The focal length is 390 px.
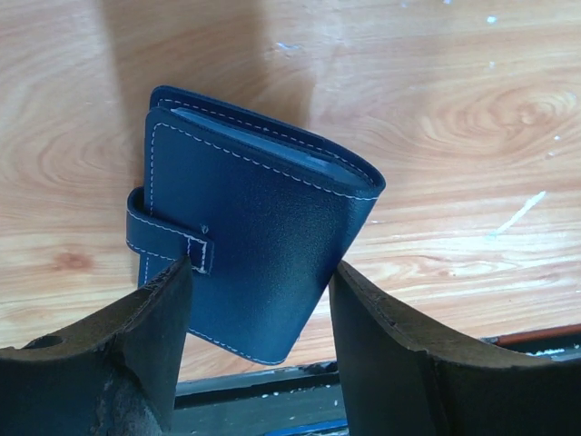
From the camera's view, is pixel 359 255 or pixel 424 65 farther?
pixel 359 255

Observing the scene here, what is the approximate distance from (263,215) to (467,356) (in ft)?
0.239

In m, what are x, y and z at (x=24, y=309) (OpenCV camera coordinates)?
(-0.128, 0.044, 0.178)

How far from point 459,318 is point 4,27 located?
264mm

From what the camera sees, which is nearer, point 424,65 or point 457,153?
point 424,65

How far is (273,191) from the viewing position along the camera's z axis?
11.9 cm

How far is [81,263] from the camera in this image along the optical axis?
0.547 ft

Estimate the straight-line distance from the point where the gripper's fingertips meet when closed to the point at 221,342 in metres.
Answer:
0.040

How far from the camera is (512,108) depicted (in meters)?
0.158

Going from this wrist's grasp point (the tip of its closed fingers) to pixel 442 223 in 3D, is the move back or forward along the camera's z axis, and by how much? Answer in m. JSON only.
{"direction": "forward", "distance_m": 0.044}

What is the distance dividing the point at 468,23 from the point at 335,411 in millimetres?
280

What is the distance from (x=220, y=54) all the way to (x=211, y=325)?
0.102 meters

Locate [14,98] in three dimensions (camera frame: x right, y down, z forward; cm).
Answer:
(-8.8, -3.8, 11.9)

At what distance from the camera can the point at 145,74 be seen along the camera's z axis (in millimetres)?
123

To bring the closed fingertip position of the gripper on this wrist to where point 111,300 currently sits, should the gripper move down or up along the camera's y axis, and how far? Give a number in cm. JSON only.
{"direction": "down", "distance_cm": 2.1}

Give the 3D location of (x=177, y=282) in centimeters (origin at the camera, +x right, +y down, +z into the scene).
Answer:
(-3.4, 1.9, 11.7)

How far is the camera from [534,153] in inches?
6.86

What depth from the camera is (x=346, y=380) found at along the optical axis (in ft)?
0.392

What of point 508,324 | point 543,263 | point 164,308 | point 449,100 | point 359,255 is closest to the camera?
point 164,308

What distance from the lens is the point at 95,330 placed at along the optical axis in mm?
78

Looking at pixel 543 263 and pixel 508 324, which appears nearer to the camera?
pixel 543 263

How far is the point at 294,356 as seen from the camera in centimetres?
24.7

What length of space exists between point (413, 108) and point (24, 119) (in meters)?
0.136

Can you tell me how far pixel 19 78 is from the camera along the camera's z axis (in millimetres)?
115

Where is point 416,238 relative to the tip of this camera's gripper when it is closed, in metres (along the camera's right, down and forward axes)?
(0.073, -0.009, 0.047)

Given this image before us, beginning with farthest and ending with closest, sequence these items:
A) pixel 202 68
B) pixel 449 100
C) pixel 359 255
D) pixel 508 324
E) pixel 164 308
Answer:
pixel 508 324
pixel 359 255
pixel 449 100
pixel 202 68
pixel 164 308

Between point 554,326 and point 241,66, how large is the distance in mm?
278
